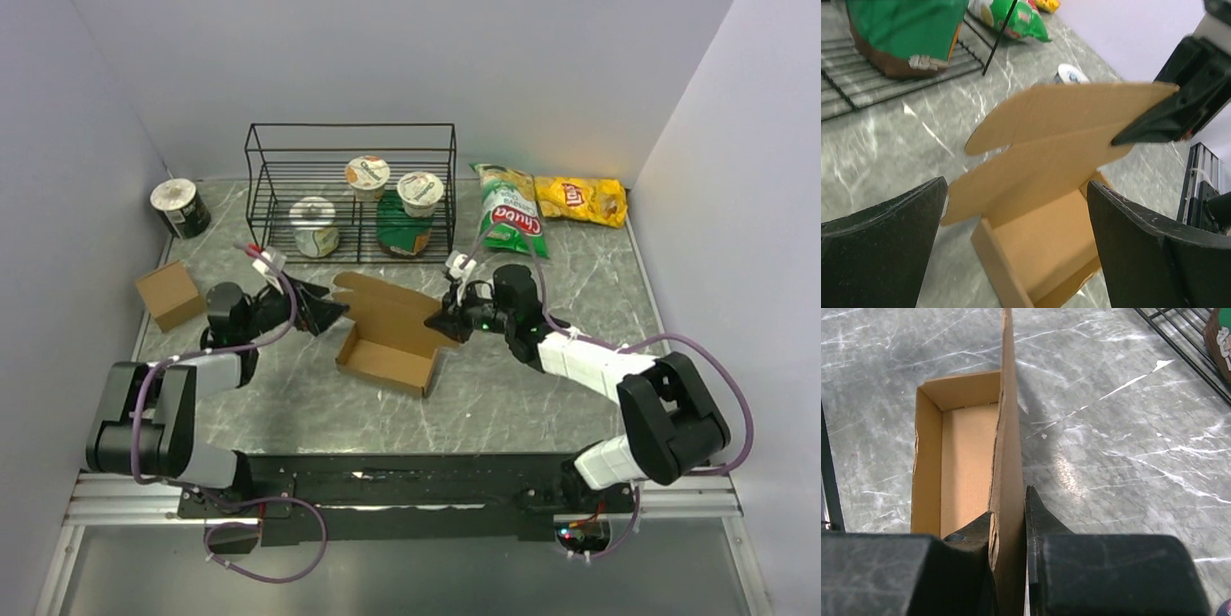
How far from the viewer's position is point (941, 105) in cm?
34.6

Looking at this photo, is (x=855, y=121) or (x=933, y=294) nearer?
(x=933, y=294)

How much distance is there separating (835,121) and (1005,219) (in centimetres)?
21.1

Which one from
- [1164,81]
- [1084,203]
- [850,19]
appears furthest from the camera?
[1084,203]

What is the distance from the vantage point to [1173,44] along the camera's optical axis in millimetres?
652

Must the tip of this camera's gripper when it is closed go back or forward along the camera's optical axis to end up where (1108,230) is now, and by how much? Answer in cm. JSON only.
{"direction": "back", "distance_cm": 3.9}

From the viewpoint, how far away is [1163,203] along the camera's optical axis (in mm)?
476

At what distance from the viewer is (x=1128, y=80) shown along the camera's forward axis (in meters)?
0.742

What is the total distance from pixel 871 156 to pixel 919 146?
51mm

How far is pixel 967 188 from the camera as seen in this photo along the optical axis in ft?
0.614

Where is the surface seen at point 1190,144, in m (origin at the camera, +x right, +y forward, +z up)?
(0.465, 0.699, 0.031)

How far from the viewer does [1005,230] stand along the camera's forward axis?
287 mm

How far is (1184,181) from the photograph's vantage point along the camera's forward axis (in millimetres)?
568

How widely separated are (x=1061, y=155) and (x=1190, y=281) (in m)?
0.181

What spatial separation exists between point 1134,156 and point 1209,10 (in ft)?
1.062

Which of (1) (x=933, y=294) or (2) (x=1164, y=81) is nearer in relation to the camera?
(1) (x=933, y=294)

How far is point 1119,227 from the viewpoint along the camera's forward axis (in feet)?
0.320

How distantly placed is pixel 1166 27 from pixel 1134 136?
545 millimetres

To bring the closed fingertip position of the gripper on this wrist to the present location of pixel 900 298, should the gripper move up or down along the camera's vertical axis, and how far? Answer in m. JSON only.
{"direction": "down", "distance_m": 0.039}

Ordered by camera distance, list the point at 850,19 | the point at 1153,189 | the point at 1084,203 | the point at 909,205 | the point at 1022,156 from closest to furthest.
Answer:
the point at 909,205 < the point at 1022,156 < the point at 850,19 < the point at 1084,203 < the point at 1153,189

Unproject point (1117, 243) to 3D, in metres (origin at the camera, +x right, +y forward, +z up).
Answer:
(0.037, 0.100, -0.035)

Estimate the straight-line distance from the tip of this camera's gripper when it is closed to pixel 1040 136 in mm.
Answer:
57

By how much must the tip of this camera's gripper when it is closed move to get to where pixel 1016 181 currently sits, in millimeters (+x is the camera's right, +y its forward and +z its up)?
(-2, 78, -6)

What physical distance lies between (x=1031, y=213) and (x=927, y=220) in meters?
0.204

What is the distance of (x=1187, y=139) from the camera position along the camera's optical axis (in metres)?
0.291

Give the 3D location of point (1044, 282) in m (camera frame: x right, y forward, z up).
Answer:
(0.021, 0.274, -0.139)

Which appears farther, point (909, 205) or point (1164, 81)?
point (1164, 81)
